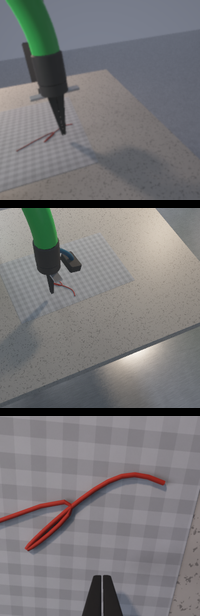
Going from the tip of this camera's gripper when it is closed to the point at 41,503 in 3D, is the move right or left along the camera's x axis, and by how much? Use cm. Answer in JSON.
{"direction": "left", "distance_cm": 4.1}

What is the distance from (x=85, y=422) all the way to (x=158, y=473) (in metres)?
0.054

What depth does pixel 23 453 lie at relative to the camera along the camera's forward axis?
0.100m

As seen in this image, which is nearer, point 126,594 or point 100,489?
point 100,489

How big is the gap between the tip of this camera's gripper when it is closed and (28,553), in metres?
0.058

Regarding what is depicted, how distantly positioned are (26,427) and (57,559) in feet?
0.293

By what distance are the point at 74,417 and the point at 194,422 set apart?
0.232 feet

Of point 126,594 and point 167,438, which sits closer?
point 167,438

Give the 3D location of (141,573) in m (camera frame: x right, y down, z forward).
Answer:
(0.032, 0.043, 0.122)

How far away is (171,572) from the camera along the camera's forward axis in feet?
0.399

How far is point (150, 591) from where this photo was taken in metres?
0.126

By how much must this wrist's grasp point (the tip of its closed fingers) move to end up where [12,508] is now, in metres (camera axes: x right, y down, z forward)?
(-0.061, -0.047, 0.004)

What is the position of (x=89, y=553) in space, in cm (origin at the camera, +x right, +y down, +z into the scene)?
(-0.8, 2.7, 11.8)

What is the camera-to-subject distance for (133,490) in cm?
10.5

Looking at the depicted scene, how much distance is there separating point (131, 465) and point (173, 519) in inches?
1.83

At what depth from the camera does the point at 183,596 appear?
0.421 feet

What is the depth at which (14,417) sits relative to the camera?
0.311 feet

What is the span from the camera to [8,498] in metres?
0.108

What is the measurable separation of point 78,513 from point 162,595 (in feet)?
0.302

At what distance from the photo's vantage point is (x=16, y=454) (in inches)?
3.95

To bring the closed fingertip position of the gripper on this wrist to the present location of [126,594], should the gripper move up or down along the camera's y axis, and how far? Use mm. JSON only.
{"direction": "down", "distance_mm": 20}

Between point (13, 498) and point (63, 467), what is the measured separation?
0.132ft

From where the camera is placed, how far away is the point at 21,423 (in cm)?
9.6

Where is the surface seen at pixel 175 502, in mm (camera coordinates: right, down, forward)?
(50, -9, 107)
